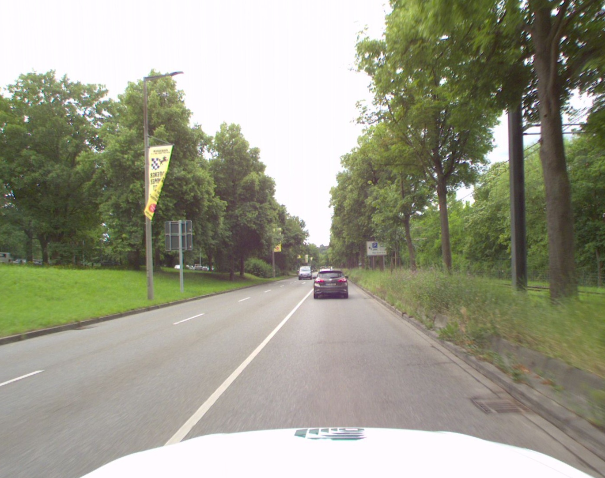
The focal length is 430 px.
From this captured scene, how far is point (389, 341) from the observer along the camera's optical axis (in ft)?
28.2

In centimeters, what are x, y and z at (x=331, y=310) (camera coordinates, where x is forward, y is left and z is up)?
(1517, -109, -254)

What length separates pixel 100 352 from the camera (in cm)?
832

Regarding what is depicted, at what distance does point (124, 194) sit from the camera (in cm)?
3247

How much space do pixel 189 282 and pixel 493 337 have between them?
3046cm

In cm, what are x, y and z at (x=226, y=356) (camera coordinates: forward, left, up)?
(753, 132, -206)

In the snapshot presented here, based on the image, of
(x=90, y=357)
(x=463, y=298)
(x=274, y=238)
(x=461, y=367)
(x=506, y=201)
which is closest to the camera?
(x=461, y=367)

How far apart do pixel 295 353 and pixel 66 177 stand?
143ft

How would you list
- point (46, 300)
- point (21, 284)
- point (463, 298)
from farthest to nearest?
point (21, 284)
point (46, 300)
point (463, 298)

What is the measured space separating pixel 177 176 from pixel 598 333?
32927mm

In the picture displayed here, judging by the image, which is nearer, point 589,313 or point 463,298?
point 589,313

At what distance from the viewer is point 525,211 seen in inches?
512

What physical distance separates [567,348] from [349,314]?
938 cm

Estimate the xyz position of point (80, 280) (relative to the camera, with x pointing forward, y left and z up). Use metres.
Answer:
(22.04, 11.10, -2.13)

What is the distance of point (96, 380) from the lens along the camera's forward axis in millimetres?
6017

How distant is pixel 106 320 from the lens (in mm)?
15049

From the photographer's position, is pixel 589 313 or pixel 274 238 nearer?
pixel 589 313

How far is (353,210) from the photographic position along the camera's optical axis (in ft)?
125

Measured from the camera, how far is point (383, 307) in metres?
15.7

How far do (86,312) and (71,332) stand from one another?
2.92m

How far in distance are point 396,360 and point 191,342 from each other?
15.1 feet

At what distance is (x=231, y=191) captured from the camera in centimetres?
4565
